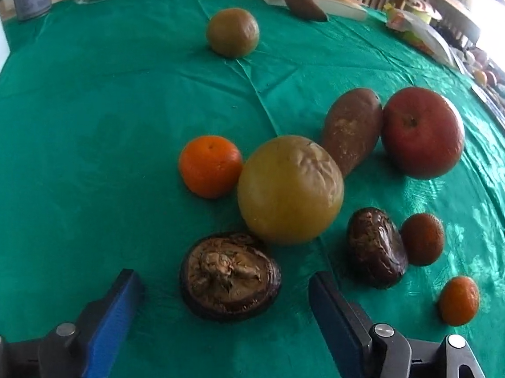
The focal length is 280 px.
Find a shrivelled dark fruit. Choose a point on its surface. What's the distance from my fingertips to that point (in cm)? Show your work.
Where the fingertips would meet: at (222, 273), depth ≈ 13.1 cm
Shrivelled dark fruit: at (230, 284), depth ≈ 10.1 cm
Forward = object depth − fingertip depth = 10.1 − 13.1 = -3.0 cm
Right of the fingertips ≈ 0.3 cm
Down from the fingertips ≈ -0.4 cm
Distance = √(forward² + right² + down²) = √((-3.0)² + 0.3² + (-0.4)²) = 3.0 cm
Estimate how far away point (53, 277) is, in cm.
11.5
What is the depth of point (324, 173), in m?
0.110
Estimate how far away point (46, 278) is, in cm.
11.4
